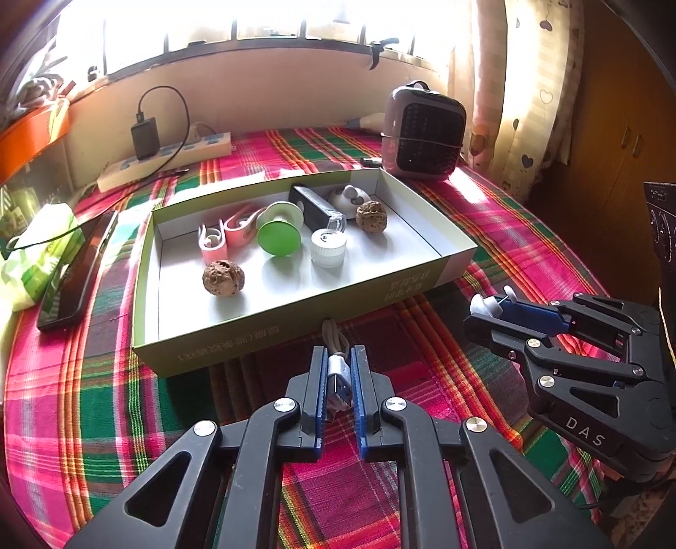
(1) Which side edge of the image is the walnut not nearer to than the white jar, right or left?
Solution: right
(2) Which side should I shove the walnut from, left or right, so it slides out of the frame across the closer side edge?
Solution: right
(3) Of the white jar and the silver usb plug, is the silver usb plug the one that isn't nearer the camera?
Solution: no
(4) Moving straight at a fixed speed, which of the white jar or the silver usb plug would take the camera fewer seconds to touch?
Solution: the silver usb plug
